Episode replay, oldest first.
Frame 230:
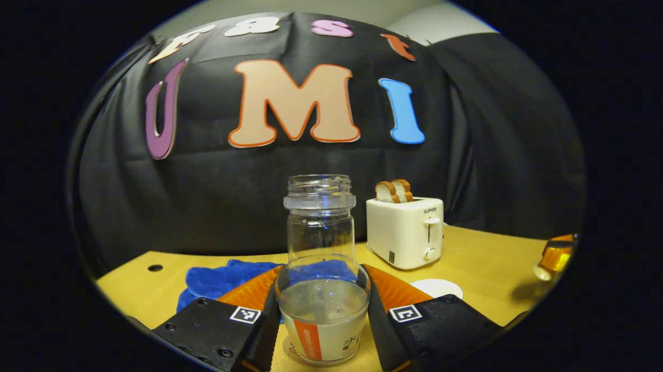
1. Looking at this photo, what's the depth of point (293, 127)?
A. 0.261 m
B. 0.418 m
B. 0.418 m
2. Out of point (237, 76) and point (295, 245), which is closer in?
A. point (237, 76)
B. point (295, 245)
B. point (295, 245)
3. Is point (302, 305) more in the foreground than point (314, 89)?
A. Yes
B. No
A. Yes
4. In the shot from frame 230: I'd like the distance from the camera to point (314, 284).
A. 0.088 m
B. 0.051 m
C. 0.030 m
A. 0.088 m
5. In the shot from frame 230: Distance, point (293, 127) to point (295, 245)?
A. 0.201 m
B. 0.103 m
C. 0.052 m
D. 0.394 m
D. 0.394 m
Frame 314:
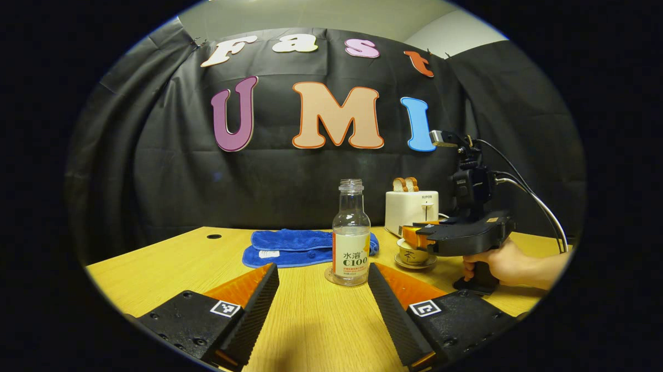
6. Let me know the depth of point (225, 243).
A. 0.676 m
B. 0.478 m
B. 0.478 m
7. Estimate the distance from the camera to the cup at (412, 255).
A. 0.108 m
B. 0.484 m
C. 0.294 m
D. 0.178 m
C. 0.294 m
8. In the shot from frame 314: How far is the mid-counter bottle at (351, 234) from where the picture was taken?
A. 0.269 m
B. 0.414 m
A. 0.269 m
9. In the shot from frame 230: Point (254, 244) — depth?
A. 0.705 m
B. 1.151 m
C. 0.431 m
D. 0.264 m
C. 0.431 m
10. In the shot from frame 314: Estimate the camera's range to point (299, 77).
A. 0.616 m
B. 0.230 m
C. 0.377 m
A. 0.616 m
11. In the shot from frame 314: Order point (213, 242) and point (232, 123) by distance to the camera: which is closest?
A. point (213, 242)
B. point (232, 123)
A. point (213, 242)
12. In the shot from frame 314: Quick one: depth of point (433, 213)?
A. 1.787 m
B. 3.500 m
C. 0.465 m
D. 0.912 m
C. 0.465 m
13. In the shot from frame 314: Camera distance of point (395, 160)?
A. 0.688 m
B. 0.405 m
A. 0.688 m
